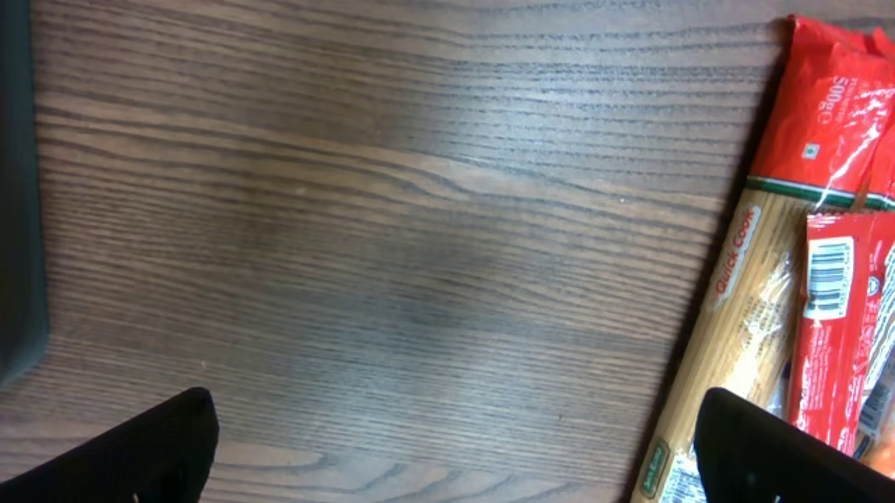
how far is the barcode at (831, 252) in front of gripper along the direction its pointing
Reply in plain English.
86mm or so.
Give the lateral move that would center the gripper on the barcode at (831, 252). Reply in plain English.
Roughly 148mm to the right.
